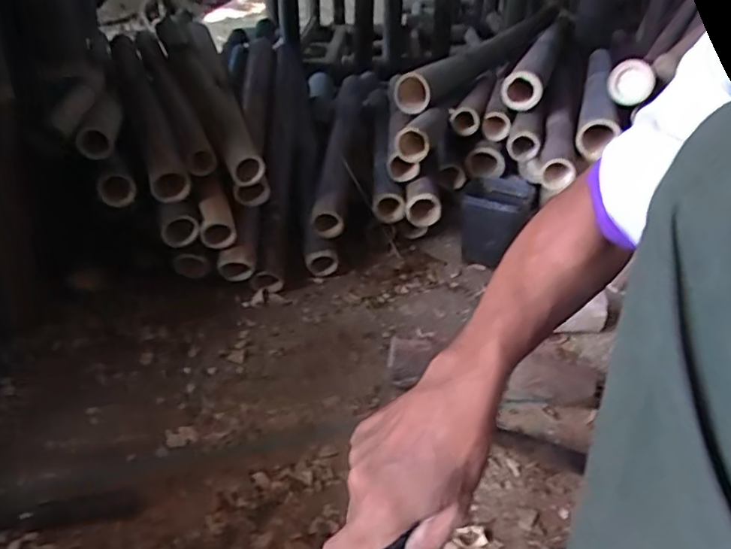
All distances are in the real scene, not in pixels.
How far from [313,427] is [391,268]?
0.364 metres

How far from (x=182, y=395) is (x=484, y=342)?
1.569ft

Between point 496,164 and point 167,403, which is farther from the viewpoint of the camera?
point 496,164

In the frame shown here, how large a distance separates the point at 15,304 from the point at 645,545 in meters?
0.795

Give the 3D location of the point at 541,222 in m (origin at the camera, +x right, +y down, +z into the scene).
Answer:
(0.138, -0.041, 0.453)

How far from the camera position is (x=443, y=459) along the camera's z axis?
357 millimetres

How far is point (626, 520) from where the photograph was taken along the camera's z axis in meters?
0.394

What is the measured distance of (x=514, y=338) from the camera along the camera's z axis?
39.5 cm

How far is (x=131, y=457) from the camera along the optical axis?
2.122 ft

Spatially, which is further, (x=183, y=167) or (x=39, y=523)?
(x=183, y=167)

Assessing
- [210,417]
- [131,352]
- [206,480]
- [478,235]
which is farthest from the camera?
[478,235]

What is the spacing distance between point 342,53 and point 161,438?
1743 millimetres

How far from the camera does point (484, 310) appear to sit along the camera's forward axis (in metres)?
0.419

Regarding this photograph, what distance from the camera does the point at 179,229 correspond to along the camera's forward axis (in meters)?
0.818

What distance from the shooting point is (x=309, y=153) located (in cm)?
118.6

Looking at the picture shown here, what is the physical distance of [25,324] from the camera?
2.630ft

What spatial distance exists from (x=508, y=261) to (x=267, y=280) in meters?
0.529

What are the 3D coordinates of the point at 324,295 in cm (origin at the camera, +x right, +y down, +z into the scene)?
(-6.5, 3.3, 91.7)

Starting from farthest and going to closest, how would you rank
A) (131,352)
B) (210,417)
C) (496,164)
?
(496,164)
(131,352)
(210,417)

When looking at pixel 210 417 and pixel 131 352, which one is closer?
pixel 210 417

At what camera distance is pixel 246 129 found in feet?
3.797

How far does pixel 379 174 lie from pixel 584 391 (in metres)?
0.519

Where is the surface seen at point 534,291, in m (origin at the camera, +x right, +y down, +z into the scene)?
(0.121, 0.012, 0.413)
